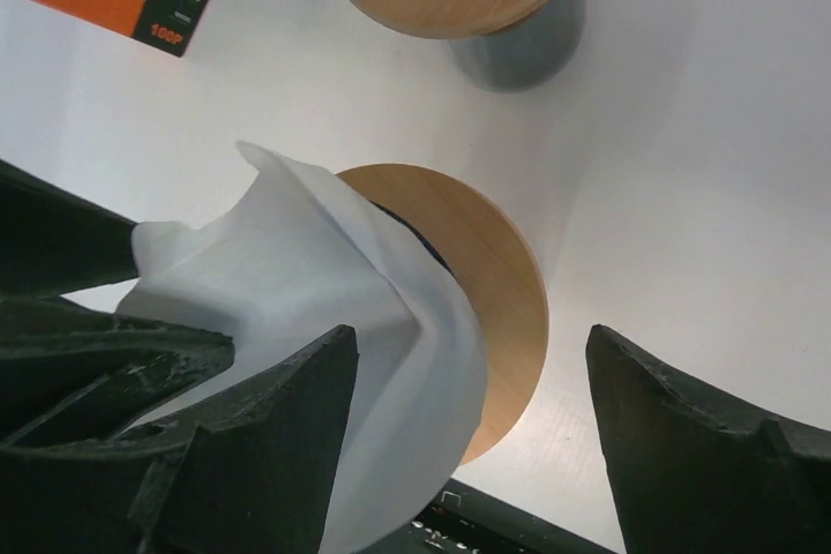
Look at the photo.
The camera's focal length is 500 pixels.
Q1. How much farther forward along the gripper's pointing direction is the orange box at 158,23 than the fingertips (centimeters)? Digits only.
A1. 25.9

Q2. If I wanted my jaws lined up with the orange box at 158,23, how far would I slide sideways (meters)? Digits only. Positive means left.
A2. 0.211

